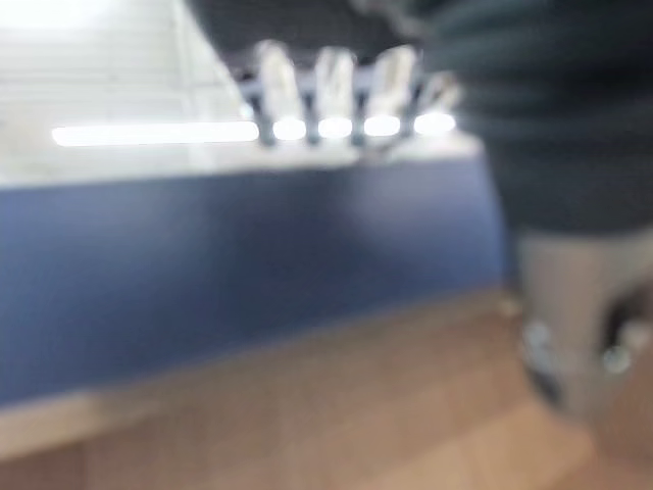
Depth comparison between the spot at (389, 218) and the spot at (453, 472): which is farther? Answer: The spot at (453, 472), it's more distant.
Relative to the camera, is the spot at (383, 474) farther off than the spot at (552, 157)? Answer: Yes
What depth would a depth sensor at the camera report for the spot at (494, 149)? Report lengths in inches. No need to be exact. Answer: Close to 3 inches.
